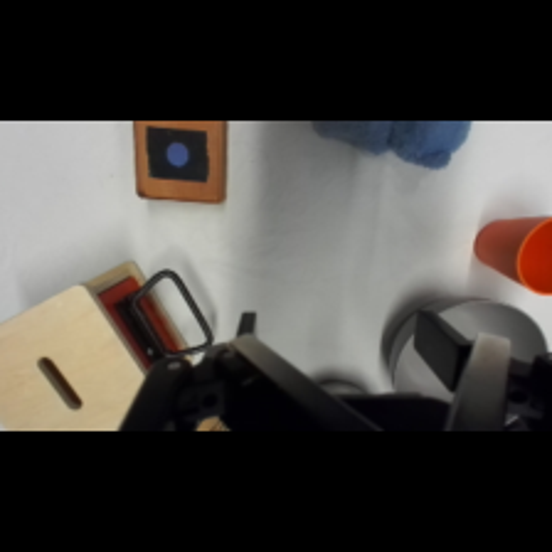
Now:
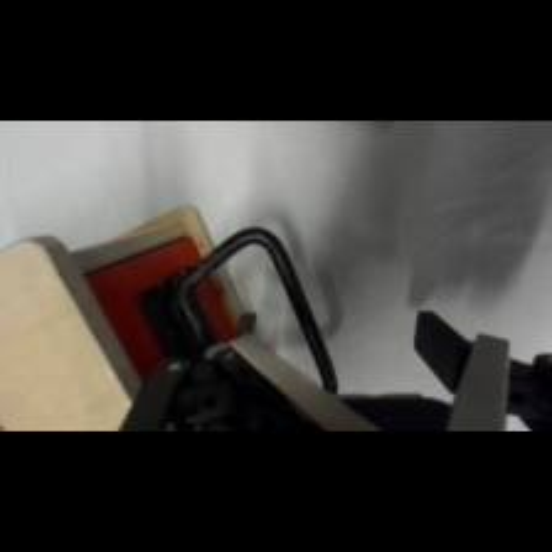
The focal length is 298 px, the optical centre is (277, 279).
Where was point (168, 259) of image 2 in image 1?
[124, 288]
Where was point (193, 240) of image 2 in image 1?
[134, 278]
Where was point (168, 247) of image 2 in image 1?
[123, 283]
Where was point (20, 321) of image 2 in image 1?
[72, 316]
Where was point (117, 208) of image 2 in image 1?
[87, 264]
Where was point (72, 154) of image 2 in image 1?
[59, 238]
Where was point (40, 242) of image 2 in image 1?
[83, 285]
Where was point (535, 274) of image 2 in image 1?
[292, 277]
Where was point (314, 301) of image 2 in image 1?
[202, 302]
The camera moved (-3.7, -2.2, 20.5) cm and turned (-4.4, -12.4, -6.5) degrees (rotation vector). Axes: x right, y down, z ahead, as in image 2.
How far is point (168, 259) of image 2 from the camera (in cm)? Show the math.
Same point in image 1: (124, 288)
Lens distortion: small
Without the rotation = (124, 288) rotated by (4.4, 12.4, 6.5) degrees = (199, 253)
Parallax in x = 199 - 168 = 31 px
Pixels from centre = 199 - 277 = -78 px
Depth = (focal length * move right - pixels from centre * move ahead) / parallax = (298 * (-3.7) - (-78) * 20.5) / 31 = (-1102.6 - (-1599)) / 31 = 496.4 / 31 = 16.0 cm
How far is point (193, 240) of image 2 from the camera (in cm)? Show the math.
Same point in image 1: (134, 278)
Lens distortion: small
Without the rotation = (134, 278) rotated by (4.4, 12.4, 6.5) degrees = (209, 244)
Parallax in x = 209 - 193 = 16 px
Pixels from centre = 209 - 277 = -68 px
Depth = (focal length * move right - pixels from centre * move ahead) / parallax = (298 * (-3.7) - (-68) * 20.5) / 16 = (-1102.6 - (-1394)) / 16 = 291.4 / 16 = 18.2 cm
